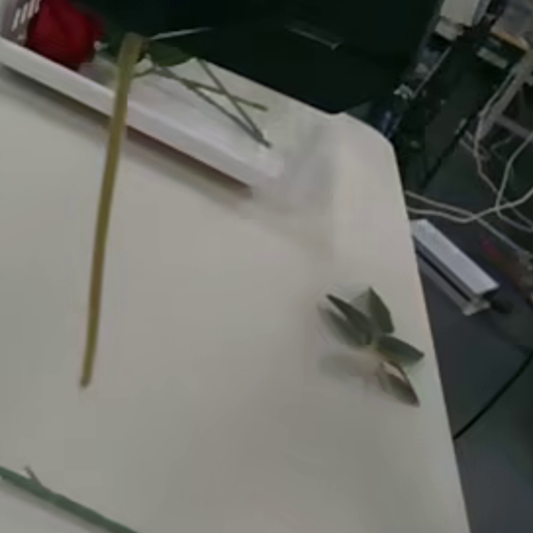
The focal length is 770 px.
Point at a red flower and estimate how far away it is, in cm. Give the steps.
Position in the image: (59, 30)
Opposite edges: (40, 8), (100, 38)
Apparent size = √((100 − 40)² + (38 − 8)²) = 67 px
Real size ≈ 6.9 cm
Depth = focal length × real size / apparent size = 770 × 6.9 / 67 = 79.3 cm
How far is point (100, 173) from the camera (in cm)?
73.0
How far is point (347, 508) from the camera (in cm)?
53.2
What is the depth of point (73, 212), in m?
0.660
